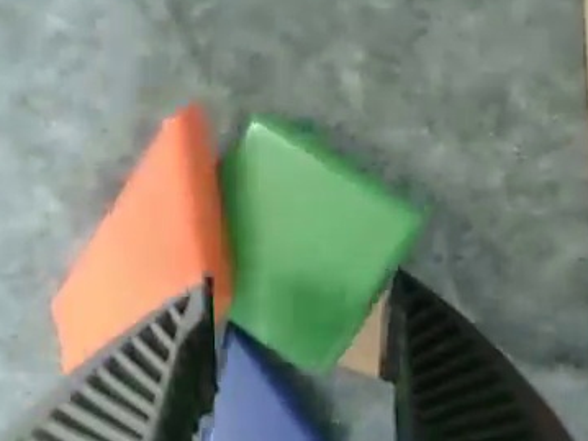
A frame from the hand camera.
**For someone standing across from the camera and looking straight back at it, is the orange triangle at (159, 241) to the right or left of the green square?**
right

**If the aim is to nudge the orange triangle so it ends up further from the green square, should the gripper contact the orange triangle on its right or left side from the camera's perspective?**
right

